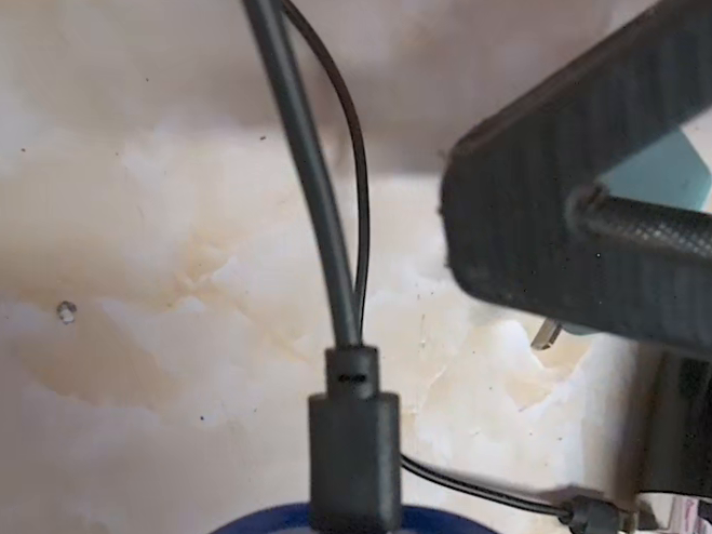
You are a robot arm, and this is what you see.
What's the depth to the spot at (144, 13)? Use a full sentence.
In this image, the depth of the spot at (144, 13) is roughly 15.0 centimetres.
How far is the spot at (376, 147) from me, looking through this camera? Use a full sentence.
Seen from the camera, the spot at (376, 147) lies at a depth of 17.0 centimetres.
Could you estimate how far the spot at (198, 288) is from the camera? Use a full sentence.
The camera is separated from the spot at (198, 288) by 14.5 centimetres.
